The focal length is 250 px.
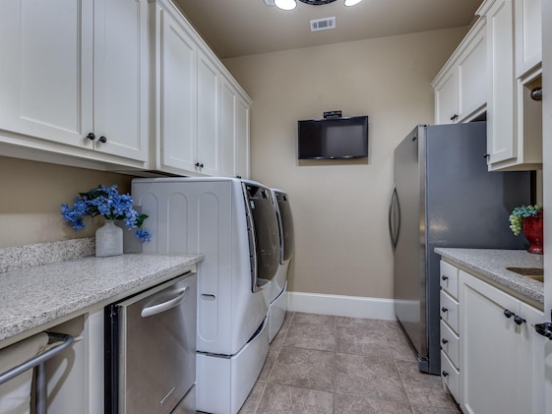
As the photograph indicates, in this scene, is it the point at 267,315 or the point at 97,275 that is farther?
the point at 267,315

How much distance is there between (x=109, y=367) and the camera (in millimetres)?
923

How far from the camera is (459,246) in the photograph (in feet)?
5.63

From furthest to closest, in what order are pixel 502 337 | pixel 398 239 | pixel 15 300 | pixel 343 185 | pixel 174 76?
pixel 343 185 > pixel 398 239 > pixel 174 76 > pixel 502 337 > pixel 15 300

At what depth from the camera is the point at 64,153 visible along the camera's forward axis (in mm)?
1078

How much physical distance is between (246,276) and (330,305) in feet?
5.69

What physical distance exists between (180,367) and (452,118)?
267 centimetres

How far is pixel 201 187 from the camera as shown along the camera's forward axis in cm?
148

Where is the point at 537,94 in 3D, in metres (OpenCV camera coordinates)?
(1.33, -0.57, 1.25)

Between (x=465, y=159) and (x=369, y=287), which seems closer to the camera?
(x=465, y=159)

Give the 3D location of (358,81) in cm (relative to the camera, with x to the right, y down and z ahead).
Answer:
(92, -140, 277)

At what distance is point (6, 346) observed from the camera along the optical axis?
66 centimetres

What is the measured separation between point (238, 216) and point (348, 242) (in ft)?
5.75

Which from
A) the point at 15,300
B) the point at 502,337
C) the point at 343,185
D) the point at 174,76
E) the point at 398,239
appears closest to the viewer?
the point at 15,300

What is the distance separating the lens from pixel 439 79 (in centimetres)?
240

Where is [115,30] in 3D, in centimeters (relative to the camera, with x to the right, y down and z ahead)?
(-81, -89, 128)

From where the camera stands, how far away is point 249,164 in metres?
3.05

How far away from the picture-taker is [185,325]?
1.30 m

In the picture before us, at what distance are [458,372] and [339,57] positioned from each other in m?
2.99

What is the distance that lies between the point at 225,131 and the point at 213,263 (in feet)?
4.61

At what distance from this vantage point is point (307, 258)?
2.90 metres

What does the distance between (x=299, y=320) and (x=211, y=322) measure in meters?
1.49

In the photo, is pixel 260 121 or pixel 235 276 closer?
pixel 235 276
